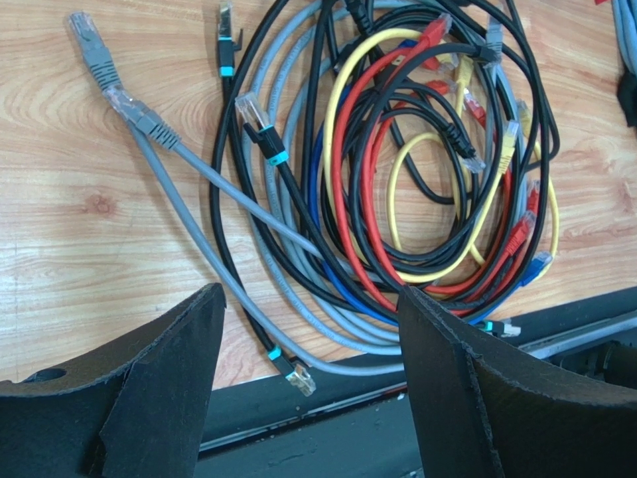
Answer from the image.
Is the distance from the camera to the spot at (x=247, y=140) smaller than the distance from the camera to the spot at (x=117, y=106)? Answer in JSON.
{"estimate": false}
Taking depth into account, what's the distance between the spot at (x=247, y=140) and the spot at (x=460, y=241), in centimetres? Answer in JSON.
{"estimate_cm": 18.5}
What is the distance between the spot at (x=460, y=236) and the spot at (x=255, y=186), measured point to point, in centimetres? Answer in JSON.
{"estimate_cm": 16.5}
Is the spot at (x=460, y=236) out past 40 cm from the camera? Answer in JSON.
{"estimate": false}
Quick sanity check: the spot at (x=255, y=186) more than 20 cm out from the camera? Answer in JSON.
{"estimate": true}
